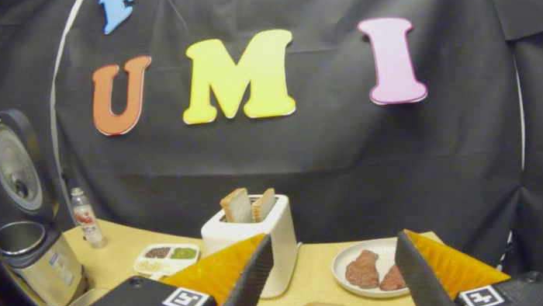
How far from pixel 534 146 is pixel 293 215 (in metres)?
0.80

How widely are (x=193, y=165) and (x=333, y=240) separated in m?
0.50

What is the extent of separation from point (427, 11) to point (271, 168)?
735mm

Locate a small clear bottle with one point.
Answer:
(86, 218)

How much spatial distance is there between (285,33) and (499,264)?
49.23 inches

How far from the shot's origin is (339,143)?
657 millimetres

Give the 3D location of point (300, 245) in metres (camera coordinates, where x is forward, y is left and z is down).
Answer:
(0.582, -0.062, 0.260)

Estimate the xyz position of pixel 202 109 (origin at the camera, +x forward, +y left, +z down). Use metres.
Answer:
(0.753, 0.222, -0.147)

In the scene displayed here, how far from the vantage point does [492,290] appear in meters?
0.05

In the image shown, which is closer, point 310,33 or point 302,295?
point 302,295

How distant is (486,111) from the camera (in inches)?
20.87

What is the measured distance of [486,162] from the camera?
54.8 centimetres

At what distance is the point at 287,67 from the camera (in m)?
0.68

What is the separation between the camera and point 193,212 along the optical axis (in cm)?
77.7

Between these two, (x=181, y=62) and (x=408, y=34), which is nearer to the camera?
(x=408, y=34)

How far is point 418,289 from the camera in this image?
0.271 ft

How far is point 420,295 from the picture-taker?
7.8 cm

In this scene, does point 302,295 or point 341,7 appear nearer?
point 302,295
